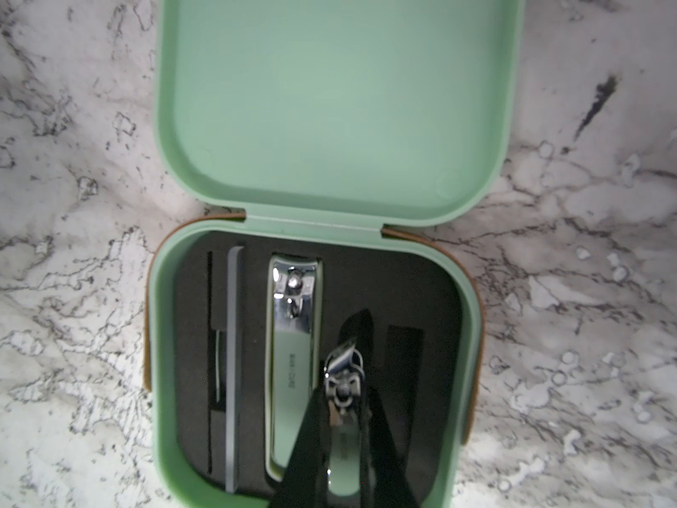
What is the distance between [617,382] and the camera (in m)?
0.102

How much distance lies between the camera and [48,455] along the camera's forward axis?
13.8cm

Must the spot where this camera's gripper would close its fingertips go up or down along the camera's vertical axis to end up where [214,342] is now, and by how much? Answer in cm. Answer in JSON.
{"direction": "up", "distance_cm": 1.9}

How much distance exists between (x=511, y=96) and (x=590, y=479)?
136 mm

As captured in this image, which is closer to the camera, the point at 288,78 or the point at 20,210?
the point at 288,78

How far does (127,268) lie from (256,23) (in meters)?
0.099

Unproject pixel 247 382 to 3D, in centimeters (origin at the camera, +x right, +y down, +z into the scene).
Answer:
(-3.3, 4.3, 10.5)

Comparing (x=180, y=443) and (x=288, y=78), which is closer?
(x=288, y=78)

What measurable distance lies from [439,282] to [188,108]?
0.103 m

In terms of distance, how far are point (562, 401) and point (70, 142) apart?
0.689 feet

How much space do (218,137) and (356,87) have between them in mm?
50

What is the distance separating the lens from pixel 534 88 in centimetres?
9.0

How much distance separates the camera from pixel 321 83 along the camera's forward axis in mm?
89

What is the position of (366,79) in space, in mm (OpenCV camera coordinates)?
(9, -51, 88)

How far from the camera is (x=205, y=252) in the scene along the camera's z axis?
9.7cm

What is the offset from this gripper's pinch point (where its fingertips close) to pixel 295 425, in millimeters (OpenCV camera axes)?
(-18, 10, 9)

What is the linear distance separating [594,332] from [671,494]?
6.8cm

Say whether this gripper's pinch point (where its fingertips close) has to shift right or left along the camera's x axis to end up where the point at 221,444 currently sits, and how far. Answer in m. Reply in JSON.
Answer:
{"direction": "left", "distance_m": 0.047}

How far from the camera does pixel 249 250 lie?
0.095m

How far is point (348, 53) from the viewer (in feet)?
0.285

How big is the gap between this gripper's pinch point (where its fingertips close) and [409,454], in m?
0.030

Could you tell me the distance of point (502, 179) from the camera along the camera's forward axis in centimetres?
9.5

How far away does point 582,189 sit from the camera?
0.306 ft

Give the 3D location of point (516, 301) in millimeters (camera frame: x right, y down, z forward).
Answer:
(64, 16, 102)
